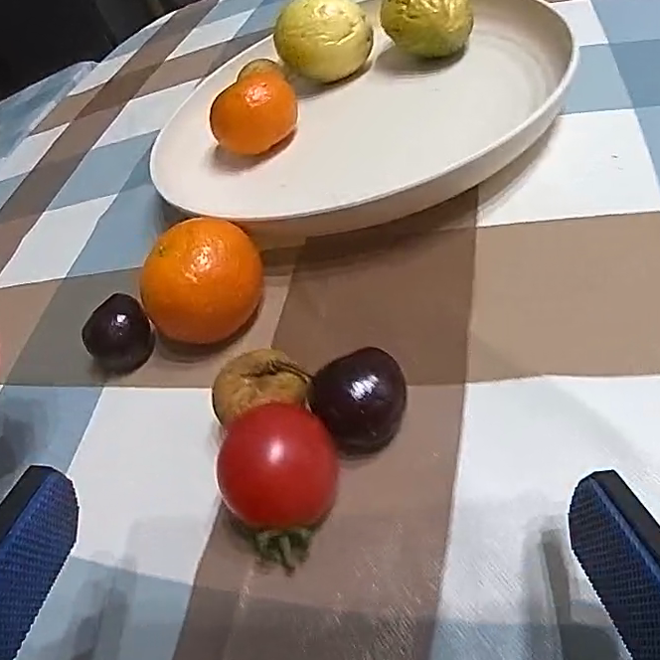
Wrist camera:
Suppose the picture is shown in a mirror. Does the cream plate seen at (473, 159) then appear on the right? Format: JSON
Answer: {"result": "no"}
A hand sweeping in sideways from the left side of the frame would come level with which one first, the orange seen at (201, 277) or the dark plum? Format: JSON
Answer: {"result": "the orange"}
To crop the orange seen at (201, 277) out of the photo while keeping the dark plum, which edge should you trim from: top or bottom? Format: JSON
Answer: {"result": "top"}
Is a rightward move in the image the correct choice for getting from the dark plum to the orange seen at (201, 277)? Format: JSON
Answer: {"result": "no"}
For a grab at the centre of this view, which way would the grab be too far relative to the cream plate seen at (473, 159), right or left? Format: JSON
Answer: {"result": "left"}
